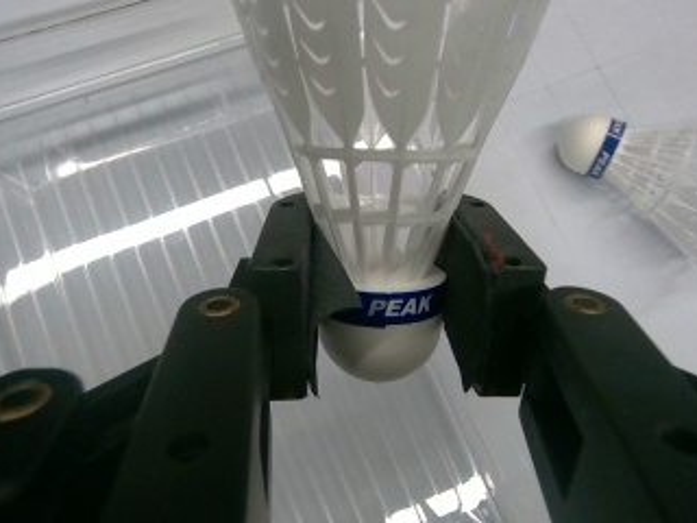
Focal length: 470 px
**How far is point column 112, row 277 from me, looking through this camera (meters)? Round it. Use a full sentence.**
Seen from the camera, point column 112, row 277 lies at a depth of 0.19 metres.

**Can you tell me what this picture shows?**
A dark gripper holds a white shuttlecock with a blue PEAK band above a clear ribbed plastic tray, while another shuttlecock lies on a pale surface to the right.

**Work out how far the loose shuttlecock seen at column 676, row 173 is from the camera's viewpoint. Answer in meters. Round it. Use a full sentence.**
Measured from the camera, the loose shuttlecock seen at column 676, row 173 is 0.18 metres away.

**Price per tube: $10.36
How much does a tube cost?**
$10.36

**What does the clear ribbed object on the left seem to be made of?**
Clear plastic

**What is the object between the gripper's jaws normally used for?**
It is hit back and forth over a net with rackets in badminton.

